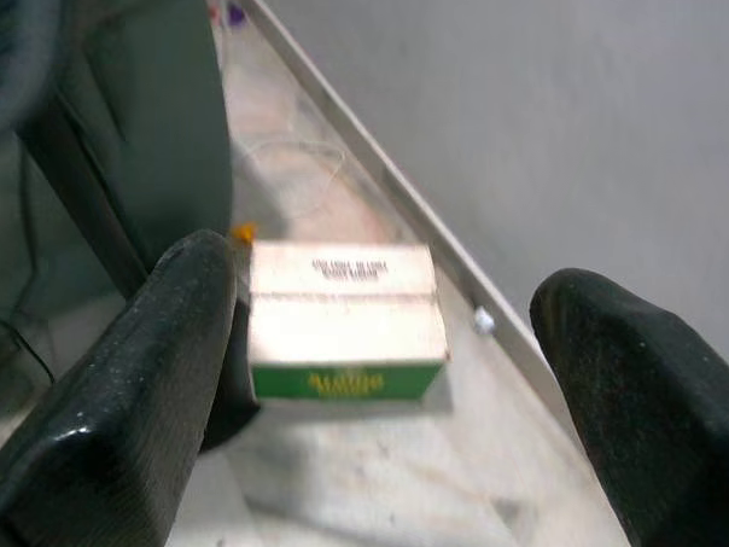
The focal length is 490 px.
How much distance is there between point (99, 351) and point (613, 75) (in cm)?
58.3

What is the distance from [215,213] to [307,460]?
1.434 feet

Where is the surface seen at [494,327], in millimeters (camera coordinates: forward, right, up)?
(884, 231, -97)

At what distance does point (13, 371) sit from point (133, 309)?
94.0cm

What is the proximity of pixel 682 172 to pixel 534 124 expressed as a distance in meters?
0.194

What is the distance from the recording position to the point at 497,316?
2.837 ft

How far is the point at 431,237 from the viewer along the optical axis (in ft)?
3.147

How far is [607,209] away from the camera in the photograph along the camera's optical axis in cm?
58.8

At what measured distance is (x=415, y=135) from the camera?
0.887 meters

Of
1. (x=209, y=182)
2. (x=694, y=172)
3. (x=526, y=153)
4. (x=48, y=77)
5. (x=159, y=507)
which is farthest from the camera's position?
(x=209, y=182)

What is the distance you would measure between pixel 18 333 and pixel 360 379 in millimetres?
596

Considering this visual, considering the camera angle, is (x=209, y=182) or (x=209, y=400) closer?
(x=209, y=400)

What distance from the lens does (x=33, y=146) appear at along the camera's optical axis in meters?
0.411

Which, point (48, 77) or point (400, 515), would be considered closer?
point (48, 77)

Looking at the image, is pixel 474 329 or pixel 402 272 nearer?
pixel 402 272

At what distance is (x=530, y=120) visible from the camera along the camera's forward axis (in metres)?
0.638

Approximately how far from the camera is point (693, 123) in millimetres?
469

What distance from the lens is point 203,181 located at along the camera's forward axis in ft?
2.559

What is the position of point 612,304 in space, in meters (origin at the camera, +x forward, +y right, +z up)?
(0.078, 0.039, -0.005)

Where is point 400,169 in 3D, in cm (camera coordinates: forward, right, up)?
(98.5, 7.0, 20.8)

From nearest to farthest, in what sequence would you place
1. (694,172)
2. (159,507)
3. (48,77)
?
1. (159,507)
2. (48,77)
3. (694,172)

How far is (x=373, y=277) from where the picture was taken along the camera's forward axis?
2.463 feet
